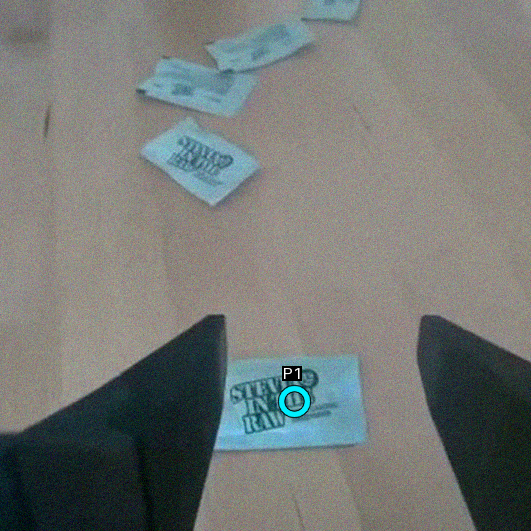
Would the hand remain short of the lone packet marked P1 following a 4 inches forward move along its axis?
no
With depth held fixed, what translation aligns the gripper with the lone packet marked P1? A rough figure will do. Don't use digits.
left: zero inches; down: two inches
